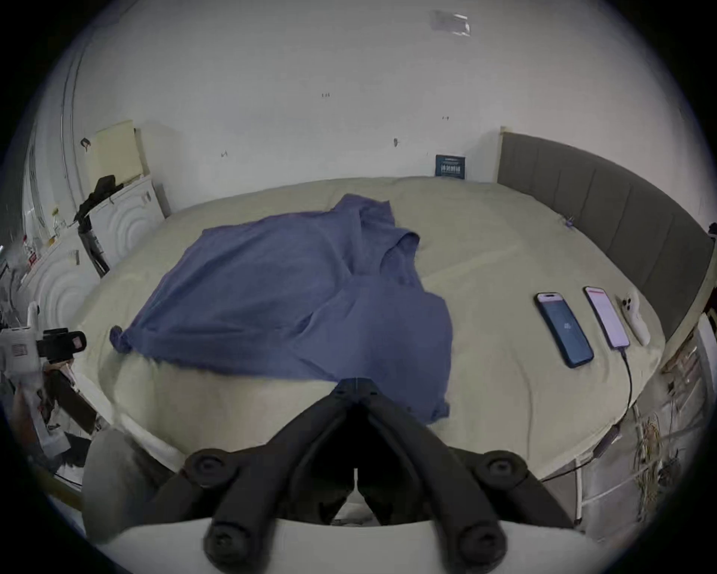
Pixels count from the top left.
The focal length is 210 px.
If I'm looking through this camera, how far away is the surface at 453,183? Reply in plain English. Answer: Maybe 83.2 cm.
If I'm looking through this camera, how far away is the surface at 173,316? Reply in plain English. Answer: Maybe 30.3 cm.
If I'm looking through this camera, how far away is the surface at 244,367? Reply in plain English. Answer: Maybe 23.5 cm.
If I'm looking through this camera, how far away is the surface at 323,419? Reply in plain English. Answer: Maybe 7.1 cm.
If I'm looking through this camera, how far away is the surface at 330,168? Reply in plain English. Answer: Maybe 102.4 cm.
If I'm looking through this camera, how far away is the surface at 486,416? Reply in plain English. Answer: Maybe 17.6 cm.
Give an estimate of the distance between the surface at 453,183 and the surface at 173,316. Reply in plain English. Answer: I'd say 108.7 cm.
